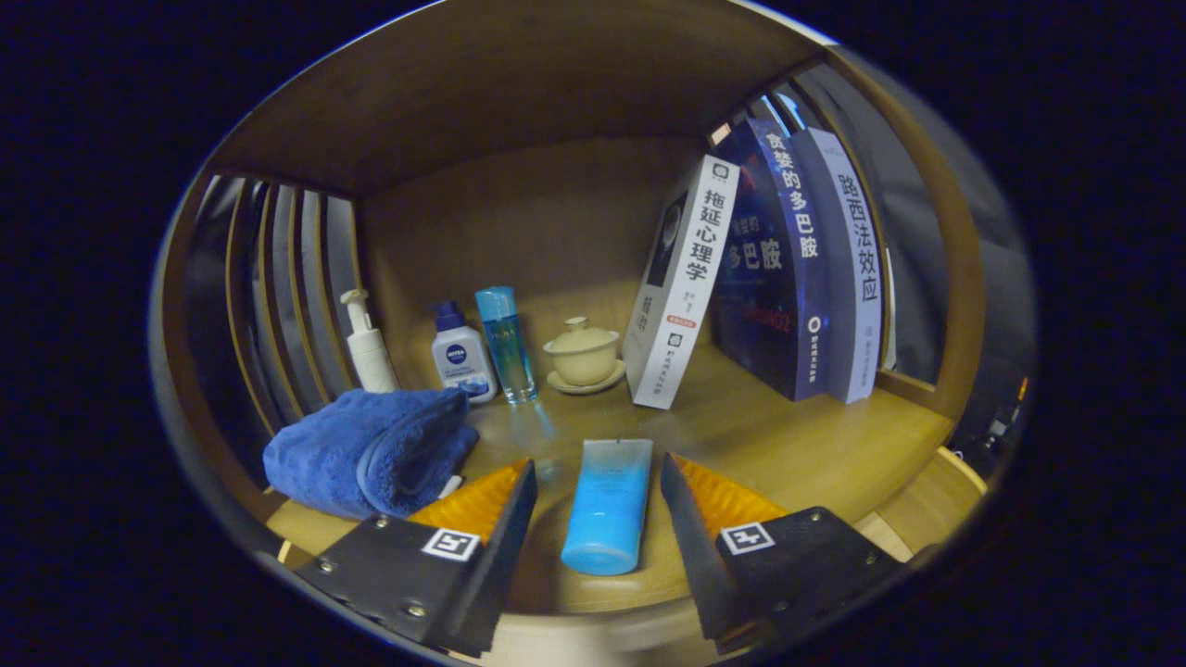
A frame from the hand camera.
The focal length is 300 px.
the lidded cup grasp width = 69 millimeters
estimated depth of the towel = 121 millimeters
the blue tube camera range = 113 millimeters
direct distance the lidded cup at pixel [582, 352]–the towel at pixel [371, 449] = 206 millimeters
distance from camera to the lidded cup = 286 millimeters
